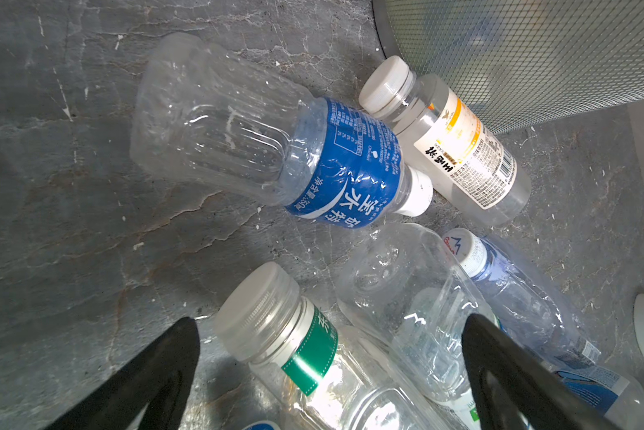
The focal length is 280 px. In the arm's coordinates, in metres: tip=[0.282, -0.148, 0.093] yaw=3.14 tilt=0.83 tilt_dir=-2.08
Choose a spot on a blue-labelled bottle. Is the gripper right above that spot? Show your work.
Blue-labelled bottle: pixel (229, 128)
Spot straight below the gripper: (291, 314)
Offset right in the image ≈ -0.034 m
Offset up in the image ≈ 0.072 m
Image right, in the arm's axes = (cos(yaw), sin(yaw)) = (cos(3.14), sin(3.14)) = (-1.000, 0.002)
Image up, in the arm's axes = (-sin(yaw), cos(yaw)) = (-0.002, -1.000)
Move = offset right × image right + offset up × image up = -0.034 × (-1.000, 0.002) + 0.072 × (-0.002, -1.000) = (0.034, -0.072) m
Goal = tip + move = (0.282, -0.148) + (0.034, -0.072) = (0.316, -0.220) m
Length of the move = √(0.034² + (-0.072)²) = 0.080 m
Lined up (within 0.02 m)? 0.080 ≥ 0.02, so no
